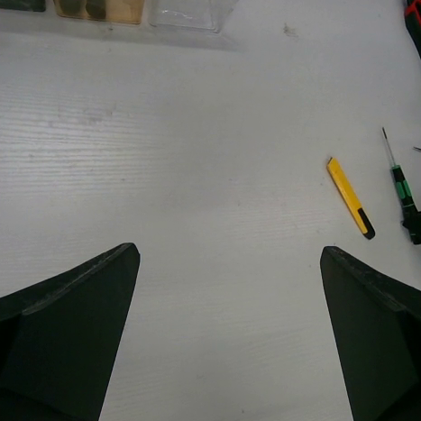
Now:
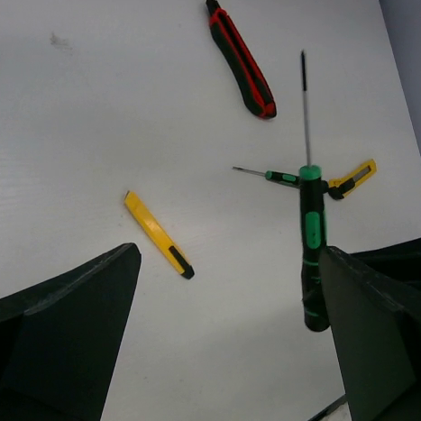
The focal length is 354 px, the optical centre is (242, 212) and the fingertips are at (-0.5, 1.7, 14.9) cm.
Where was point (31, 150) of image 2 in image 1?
[265, 117]
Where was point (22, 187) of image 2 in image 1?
[257, 146]
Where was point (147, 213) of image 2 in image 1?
[344, 177]
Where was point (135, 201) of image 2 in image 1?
[336, 166]
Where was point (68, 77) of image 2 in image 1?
[293, 60]
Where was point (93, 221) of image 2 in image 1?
[303, 178]
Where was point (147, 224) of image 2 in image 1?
[342, 186]
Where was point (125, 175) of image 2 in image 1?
[329, 144]
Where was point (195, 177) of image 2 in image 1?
[381, 152]
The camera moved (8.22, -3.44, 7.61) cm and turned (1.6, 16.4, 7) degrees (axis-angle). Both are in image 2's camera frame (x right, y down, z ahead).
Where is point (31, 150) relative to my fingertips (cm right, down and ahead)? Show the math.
Match in image 1: (265, 117)
Lens distortion: small
Without the rotation = (265, 117) rotated by (-1.6, -16.4, -7) degrees = (151, 129)
Disparity in x = 151 − 31 = 120 px
Pixels from centre = 151 − 242 = -91 px
Depth = (focal length × move right − pixels from centre × move ahead) / disparity = (354 × 8.22 − (-91) × 7.61) / 120 = (2909.88 − (-692.51)) / 120 = 3602.39 / 120 = 30.0 cm
Right of the camera ≈ -18.2 cm
Down from the camera ≈ -5.3 cm
Offset = (right, down, depth) − fingertips = (-18.2, -5.3, 30.0) − (-0.5, 1.7, 14.9) = (-17.7, -7.0, 15.1) cm
Between the fingers? no
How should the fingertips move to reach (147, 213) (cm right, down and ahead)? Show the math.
Match in image 1: (344, 177)
Lens distortion: small
Without the rotation = (344, 177) rotated by (-1.6, -16.4, -7) degrees = (236, 183)
Disparity in x = 236 − 147 = 89 px
Pixels from centre = 236 − 242 = -6 px
Depth = (focal length × move right − pixels from centre × move ahead) / disparity = (354 × 8.22 − (-6) × 7.61) / 89 = (2909.88 − (-45.66)) / 89 = 2955.54 / 89 = 33.2 cm
Right of the camera = (x − centre x) × depth / focal length = (147 − 242) × 33.2 / 354 = -8.9 cm
Down from the camera = (y − centre y) × depth / focal length = (213 − 212) × 33.2 / 354 = 0.1 cm
Offset = (right, down, depth) − fingertips = (-8.9, 0.1, 33.2) − (-0.5, 1.7, 14.9) = (-8.4, -1.6, 18.3) cm
Between the fingers? no
